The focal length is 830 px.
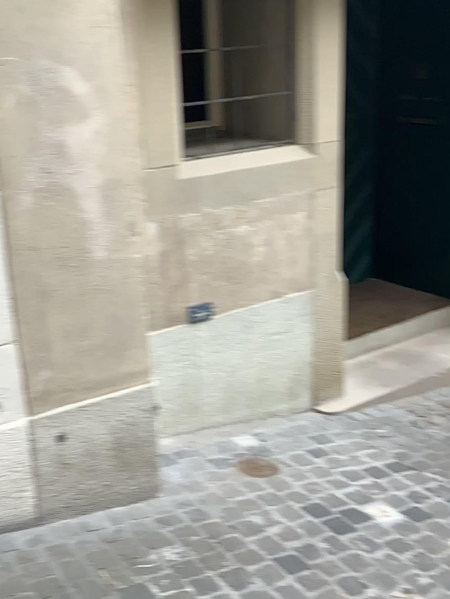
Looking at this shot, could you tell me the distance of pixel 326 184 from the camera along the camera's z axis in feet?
12.0

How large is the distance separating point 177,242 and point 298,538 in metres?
1.21

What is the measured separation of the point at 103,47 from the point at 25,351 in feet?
3.18

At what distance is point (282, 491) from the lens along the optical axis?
3165mm

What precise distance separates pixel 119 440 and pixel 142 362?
0.28 metres

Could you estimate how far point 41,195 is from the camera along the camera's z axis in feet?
8.21

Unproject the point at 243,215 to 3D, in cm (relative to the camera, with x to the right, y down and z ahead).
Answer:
(8, -35, 344)

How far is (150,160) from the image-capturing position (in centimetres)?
308

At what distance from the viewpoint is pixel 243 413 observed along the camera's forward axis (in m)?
3.72

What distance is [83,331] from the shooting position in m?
2.68

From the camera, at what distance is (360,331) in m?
4.66

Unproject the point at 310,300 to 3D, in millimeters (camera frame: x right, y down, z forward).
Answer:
(387, 4, 3776)

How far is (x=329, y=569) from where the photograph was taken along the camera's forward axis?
2.69 meters

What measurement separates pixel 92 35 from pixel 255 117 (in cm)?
147

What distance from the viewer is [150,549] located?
2692 millimetres

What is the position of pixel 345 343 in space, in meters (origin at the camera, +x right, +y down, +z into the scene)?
(0.65, 0.24, 4.47)
